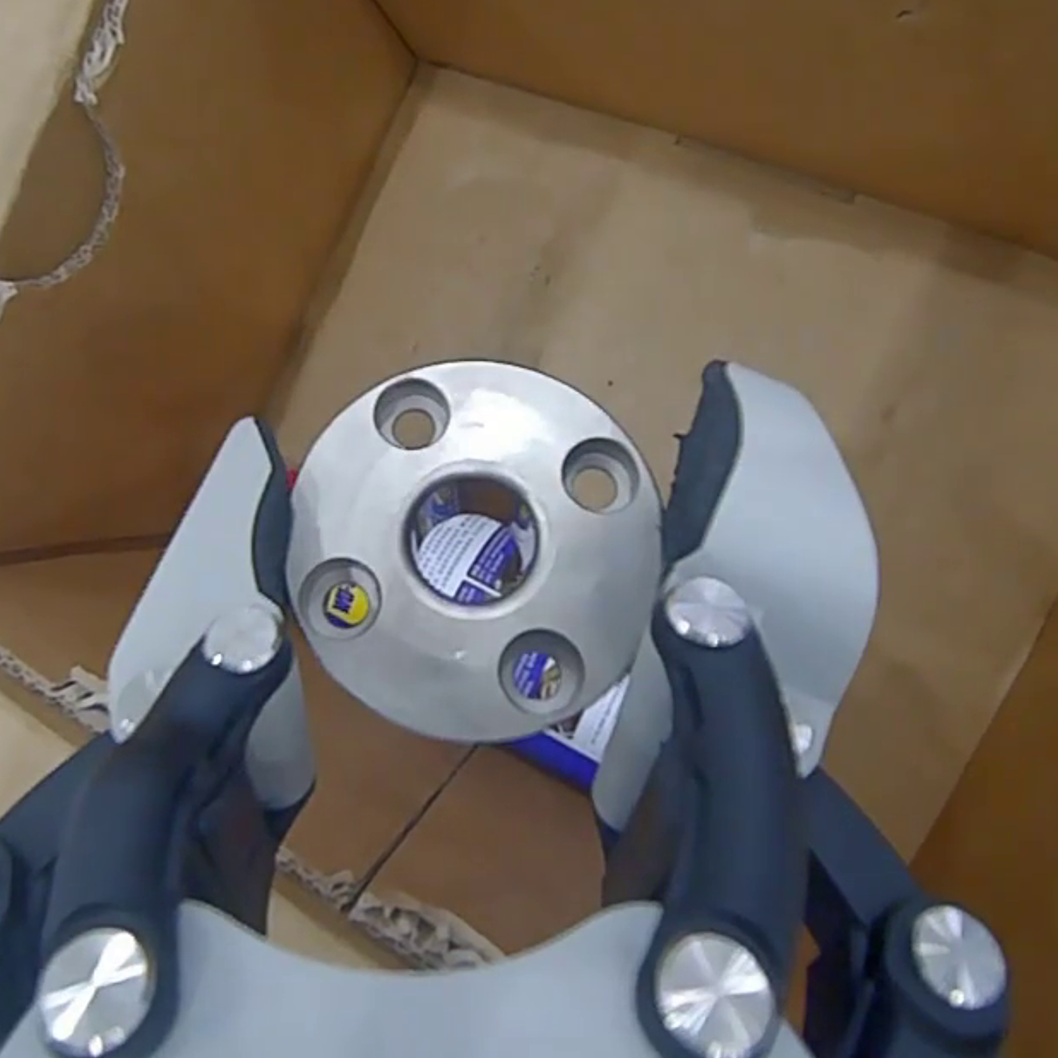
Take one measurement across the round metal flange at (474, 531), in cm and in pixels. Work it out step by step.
Real span ≈ 5.4 cm
Edge pixels: (474, 362), (474, 742)
Span in pixels = 742 - 362 = 380 px
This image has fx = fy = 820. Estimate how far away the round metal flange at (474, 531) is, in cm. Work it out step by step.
Distance = focal length × real span / span in pixels = 820 × 5.4 / 380 = 11.7 cm
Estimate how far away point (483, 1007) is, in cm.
5.6
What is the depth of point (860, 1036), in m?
0.069
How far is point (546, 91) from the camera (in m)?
0.307
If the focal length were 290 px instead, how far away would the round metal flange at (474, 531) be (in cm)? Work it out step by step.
Distance = focal length × real span / span in pixels = 290 × 5.4 / 380 = 4.1 cm
